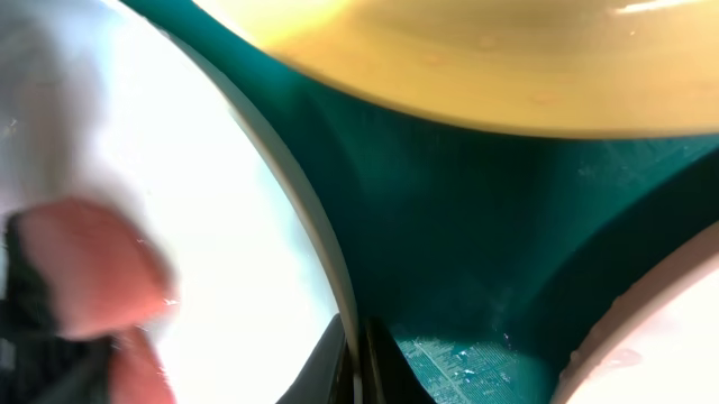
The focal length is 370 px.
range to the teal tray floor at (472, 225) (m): 0.084
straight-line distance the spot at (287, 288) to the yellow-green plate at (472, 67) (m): 0.072
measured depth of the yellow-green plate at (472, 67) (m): 0.072
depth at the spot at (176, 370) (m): 0.130
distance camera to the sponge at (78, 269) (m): 0.112
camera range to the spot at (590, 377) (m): 0.079
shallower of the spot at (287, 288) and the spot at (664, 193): spot at (664, 193)
